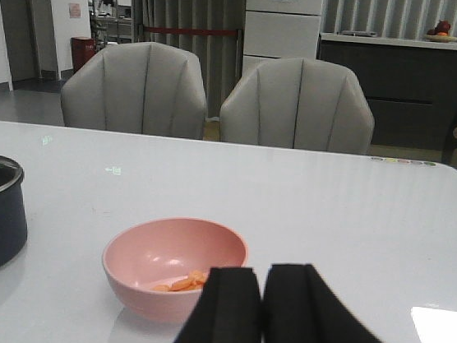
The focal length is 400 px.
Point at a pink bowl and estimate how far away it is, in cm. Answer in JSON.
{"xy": [154, 252], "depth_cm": 43.0}
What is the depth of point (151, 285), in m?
0.414
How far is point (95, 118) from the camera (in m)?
1.364
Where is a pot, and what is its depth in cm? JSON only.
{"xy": [9, 220], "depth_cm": 43.5}
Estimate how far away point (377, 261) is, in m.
0.512
